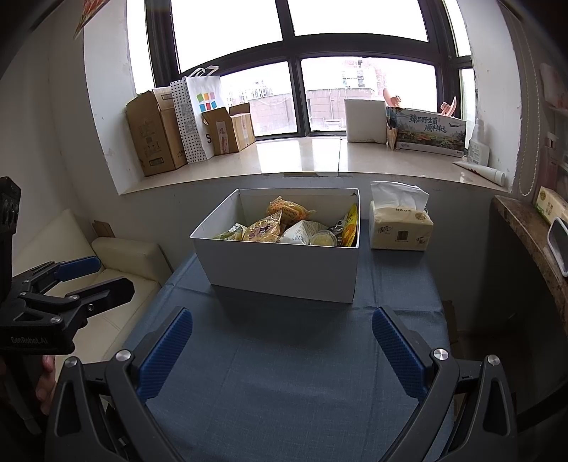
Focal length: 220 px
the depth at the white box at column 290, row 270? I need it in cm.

34.1 cm

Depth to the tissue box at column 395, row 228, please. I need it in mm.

403 mm

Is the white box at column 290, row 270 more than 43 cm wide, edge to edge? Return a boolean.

false

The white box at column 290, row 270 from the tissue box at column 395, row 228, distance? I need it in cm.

23.9 cm

